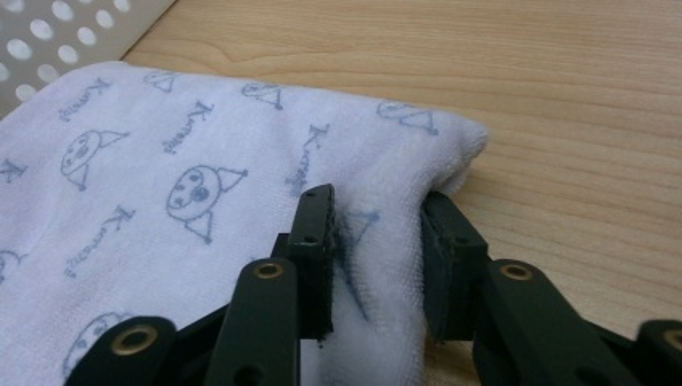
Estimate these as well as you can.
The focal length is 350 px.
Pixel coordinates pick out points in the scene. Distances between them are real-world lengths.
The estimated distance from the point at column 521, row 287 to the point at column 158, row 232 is 9.0 centimeters.
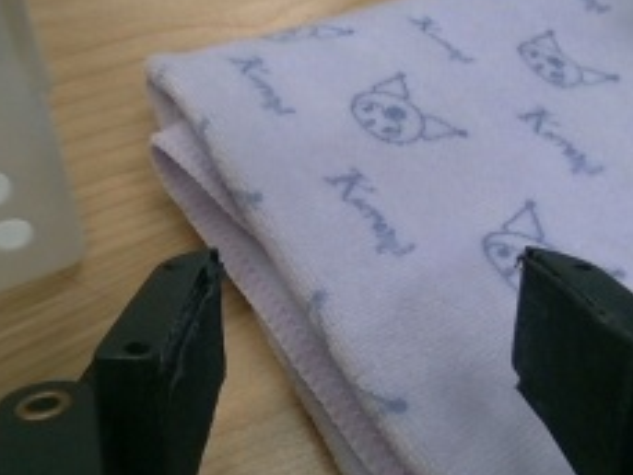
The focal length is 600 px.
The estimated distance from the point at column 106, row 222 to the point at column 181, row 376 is 9.7 centimeters.
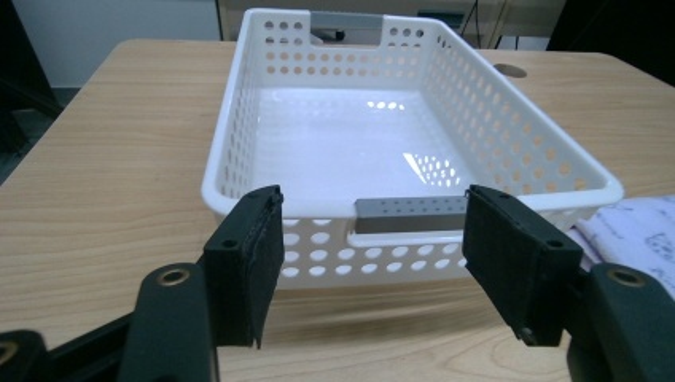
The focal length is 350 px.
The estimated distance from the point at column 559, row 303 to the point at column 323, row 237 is 10.7 centimeters.
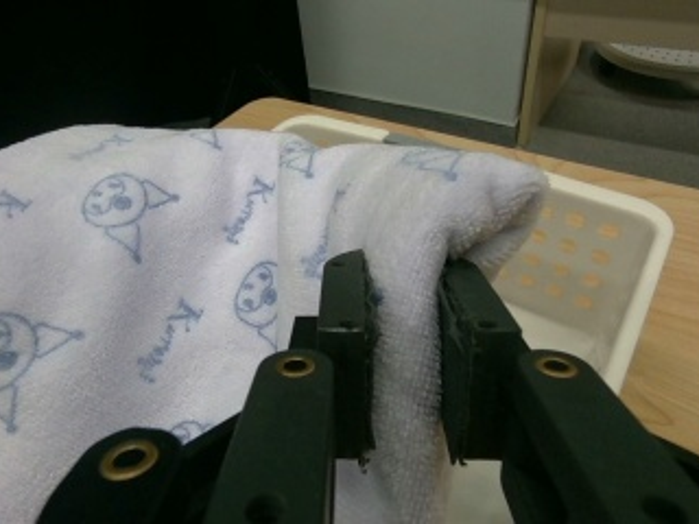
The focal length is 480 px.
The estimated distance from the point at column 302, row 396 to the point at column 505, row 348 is 3.3 centimeters.
